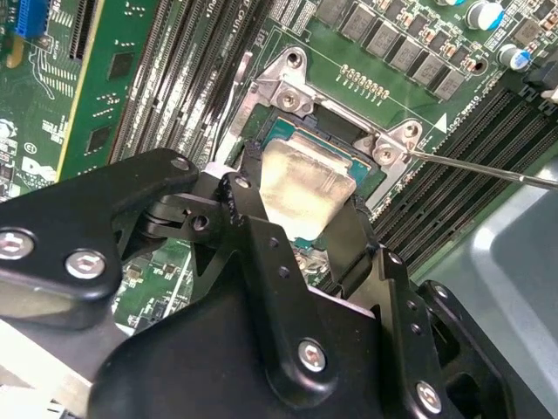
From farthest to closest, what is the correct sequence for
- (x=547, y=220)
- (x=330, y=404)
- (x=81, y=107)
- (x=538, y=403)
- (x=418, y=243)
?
(x=418, y=243)
(x=547, y=220)
(x=81, y=107)
(x=538, y=403)
(x=330, y=404)

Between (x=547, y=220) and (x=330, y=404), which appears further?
(x=547, y=220)

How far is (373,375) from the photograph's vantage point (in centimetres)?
7.3

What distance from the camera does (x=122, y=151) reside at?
5.78 inches

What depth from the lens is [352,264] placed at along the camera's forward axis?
0.127 meters

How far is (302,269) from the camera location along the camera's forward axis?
0.181 meters

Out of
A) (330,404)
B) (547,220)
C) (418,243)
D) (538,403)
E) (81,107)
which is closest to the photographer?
(330,404)

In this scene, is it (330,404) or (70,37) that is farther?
(70,37)

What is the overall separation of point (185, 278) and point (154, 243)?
0.102m

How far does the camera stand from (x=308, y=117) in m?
0.138

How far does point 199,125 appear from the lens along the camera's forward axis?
141 mm

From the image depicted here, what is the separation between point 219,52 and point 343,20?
0.045m

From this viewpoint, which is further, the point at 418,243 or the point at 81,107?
the point at 418,243

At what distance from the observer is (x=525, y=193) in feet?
0.514

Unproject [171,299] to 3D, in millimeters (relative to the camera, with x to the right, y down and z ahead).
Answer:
(-63, 54, 204)

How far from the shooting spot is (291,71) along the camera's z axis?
12.8 centimetres

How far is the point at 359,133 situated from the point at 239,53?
0.187ft

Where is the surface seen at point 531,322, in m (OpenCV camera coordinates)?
(0.099, 0.045, 0.133)

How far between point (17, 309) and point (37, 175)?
0.127 meters

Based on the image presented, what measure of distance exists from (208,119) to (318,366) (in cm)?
10.7

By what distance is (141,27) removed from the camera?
0.370 ft

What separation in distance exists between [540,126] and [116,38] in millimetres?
160

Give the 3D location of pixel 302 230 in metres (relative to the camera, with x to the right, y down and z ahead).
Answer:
(0.011, 0.010, 0.159)
